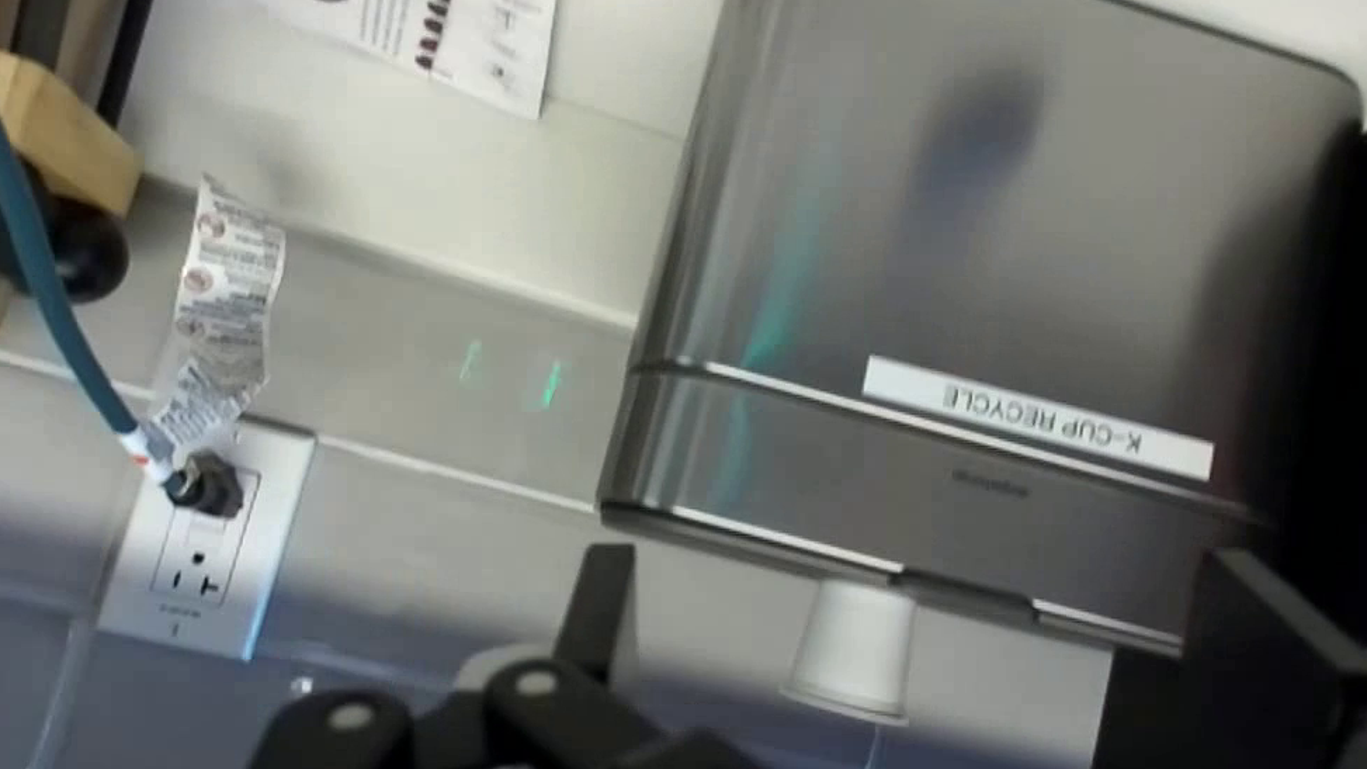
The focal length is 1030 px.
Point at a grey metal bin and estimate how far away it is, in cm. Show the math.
Pixel: (975, 272)
Edge pixels: (670, 214), (1290, 378)
Size in pixels = √((1290 - 670)² + (378 - 214)²) = 641 px
Actual size ≈ 21.9 cm
Distance = focal length · actual size / size in pixels = 1030 · 21.9 / 641 = 35.2 cm
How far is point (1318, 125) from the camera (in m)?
0.37
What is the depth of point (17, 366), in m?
0.48
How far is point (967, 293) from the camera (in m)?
0.34
